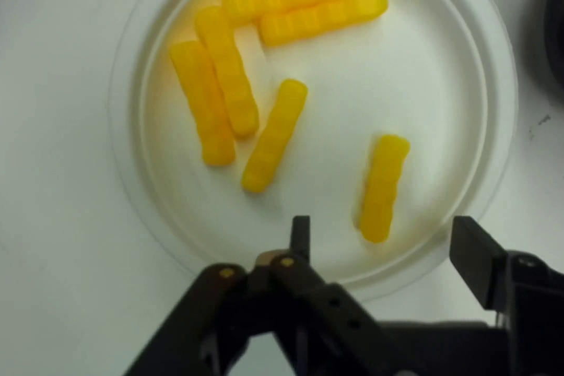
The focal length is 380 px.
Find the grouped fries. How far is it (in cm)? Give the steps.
Location: (274, 136)
Endpoints: (251, 192), (298, 81)
Apparent span = sqrt((298 - 251)^2 + (192 - 81)^2) = 121 px
Actual span: about 5.3 cm
Depth = focal length * actual span / apparent span = 380 * 5.3 / 121 = 16.6 cm
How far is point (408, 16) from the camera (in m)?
0.17
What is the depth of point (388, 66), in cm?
17.1
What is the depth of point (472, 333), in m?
0.09
